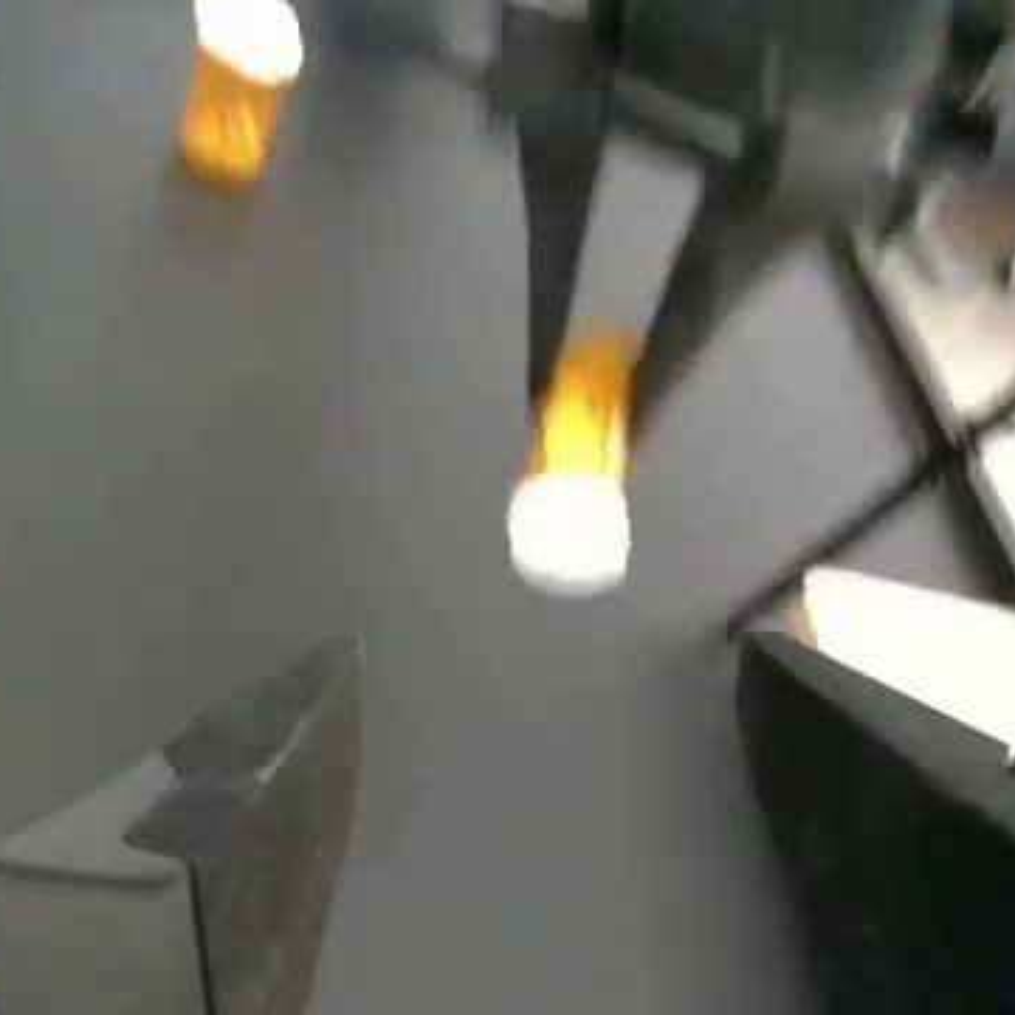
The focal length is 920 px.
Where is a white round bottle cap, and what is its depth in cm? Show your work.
Location: (252, 52)
Endpoints: (198, 42), (300, 42)
Span in the image = 300 - 198 = 102 px
True span ≈ 4.4 cm
Depth = focal length × true span / span in the image = 920 × 4.4 / 102 = 39.7 cm
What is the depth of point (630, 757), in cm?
33.2
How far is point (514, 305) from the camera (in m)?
0.466
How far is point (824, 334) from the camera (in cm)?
59.0
